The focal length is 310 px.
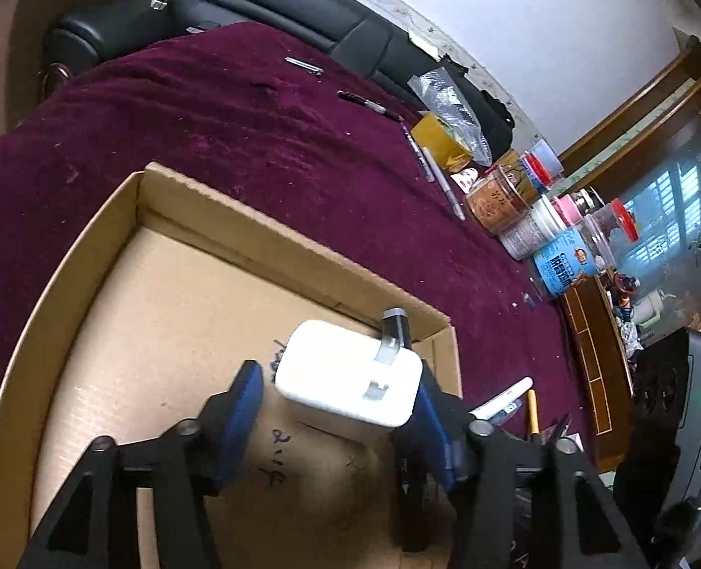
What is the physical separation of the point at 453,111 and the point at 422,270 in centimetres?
112.9

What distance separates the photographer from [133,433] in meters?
0.088

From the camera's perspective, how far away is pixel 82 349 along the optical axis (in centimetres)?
8.9

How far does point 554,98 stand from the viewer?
121.3 centimetres

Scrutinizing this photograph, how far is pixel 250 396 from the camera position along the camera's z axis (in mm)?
95

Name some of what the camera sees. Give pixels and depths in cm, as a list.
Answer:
- white plug-in charger (349,373): 9.6 cm
- cardboard box (78,261): 8.1 cm

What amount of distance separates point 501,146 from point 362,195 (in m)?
1.419

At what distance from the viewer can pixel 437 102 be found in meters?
1.077

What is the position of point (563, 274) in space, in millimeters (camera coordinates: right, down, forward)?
(355, -17, 428)

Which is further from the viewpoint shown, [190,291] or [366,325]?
[366,325]

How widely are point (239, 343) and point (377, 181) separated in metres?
0.220

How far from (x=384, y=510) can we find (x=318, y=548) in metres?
0.044

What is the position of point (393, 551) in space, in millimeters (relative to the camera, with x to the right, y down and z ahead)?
(27, 148, 124)

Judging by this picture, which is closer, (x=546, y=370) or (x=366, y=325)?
(x=366, y=325)

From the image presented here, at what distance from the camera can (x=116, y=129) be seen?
0.137m

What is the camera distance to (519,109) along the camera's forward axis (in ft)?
4.328

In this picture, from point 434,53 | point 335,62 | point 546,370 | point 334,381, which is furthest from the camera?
point 434,53

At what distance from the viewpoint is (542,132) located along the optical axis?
1.403m
